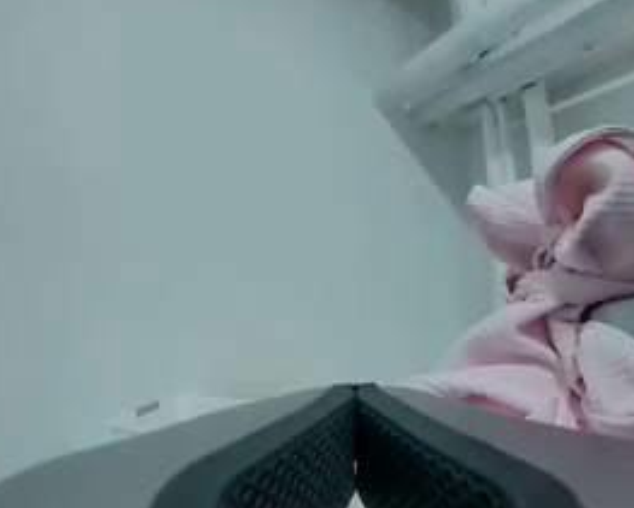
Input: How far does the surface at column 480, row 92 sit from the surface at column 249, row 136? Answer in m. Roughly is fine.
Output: It's about 0.9m.
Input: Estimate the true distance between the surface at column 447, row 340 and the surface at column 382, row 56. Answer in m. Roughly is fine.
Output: About 1.3m apart.
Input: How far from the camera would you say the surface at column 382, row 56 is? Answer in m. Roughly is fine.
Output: It's roughly 1.5m from the lens.
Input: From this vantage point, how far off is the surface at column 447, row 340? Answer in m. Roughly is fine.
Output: Maybe 1.5m.
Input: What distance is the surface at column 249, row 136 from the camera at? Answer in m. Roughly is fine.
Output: It's about 1.2m away.
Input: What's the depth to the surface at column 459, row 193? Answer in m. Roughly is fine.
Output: The camera is 1.6m from the surface at column 459, row 193.
